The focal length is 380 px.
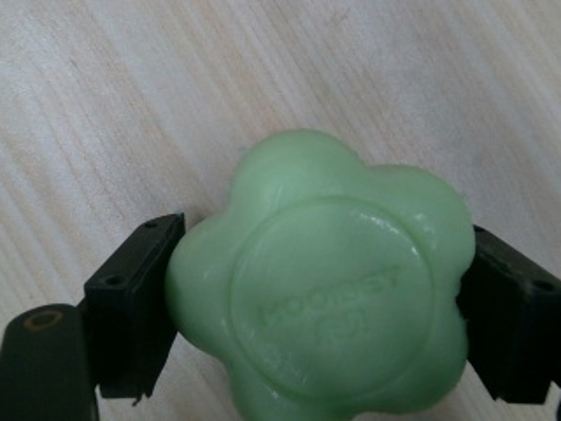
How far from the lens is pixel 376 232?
65 millimetres

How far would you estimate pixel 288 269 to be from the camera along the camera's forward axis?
0.210 ft

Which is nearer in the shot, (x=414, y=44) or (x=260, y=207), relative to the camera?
(x=260, y=207)

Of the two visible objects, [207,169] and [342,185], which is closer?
[342,185]

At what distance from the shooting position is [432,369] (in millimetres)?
69

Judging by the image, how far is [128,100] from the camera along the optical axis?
0.333ft

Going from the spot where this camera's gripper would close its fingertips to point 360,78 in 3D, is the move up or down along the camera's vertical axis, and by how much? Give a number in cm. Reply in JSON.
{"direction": "up", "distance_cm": 4.2}

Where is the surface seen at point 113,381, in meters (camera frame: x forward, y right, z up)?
(0.068, -0.030, -0.031)

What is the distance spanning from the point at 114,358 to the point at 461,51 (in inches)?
4.34

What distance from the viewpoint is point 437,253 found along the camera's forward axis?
68 millimetres

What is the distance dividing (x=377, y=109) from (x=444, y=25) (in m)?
0.028

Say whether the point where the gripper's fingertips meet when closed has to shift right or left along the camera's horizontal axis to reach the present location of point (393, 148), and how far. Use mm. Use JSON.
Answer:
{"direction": "right", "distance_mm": 25}

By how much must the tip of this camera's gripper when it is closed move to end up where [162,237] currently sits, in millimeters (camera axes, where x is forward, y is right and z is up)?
(-34, -30, 1)

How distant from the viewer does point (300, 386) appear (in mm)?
65

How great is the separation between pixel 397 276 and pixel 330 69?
62 millimetres

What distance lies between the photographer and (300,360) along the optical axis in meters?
0.065

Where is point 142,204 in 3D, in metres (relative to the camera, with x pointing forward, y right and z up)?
(0.104, -0.038, 0.002)

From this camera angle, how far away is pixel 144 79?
0.101 meters

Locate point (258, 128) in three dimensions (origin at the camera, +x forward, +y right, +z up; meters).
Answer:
(0.103, -0.006, 0.022)

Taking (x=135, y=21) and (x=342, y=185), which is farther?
(x=135, y=21)

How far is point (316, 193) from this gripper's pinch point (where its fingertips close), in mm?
49

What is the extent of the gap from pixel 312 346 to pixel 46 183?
0.085m

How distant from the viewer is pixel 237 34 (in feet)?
0.332

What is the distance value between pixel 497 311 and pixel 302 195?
0.043 m
